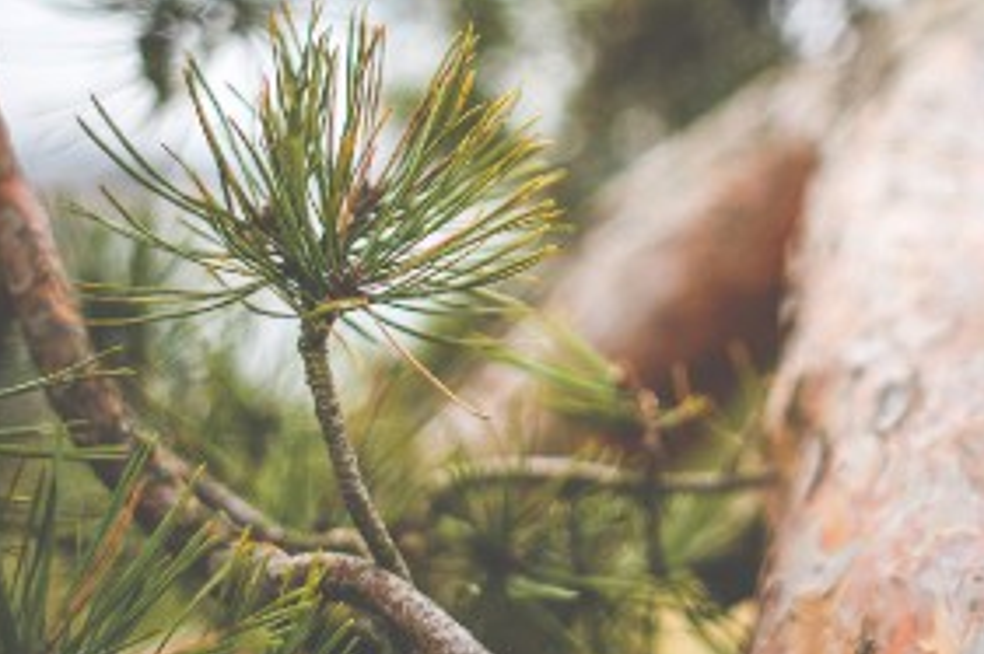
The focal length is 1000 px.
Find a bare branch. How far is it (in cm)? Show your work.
Location: (590, 477)
Edge pixels: (439, 487), (772, 480)
Size in pixels = √((772 − 439)² + (487 − 480)²) = 333 px
Actual size ≈ 10.2 cm
Depth = focal length × actual size / size in pixels = 1000 × 10.2 / 333 = 30.6 cm
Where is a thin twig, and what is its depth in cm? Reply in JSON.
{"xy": [369, 508], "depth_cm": 19.8}
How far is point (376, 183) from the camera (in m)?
0.194
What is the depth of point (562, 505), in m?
0.311
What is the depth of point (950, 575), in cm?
24.4
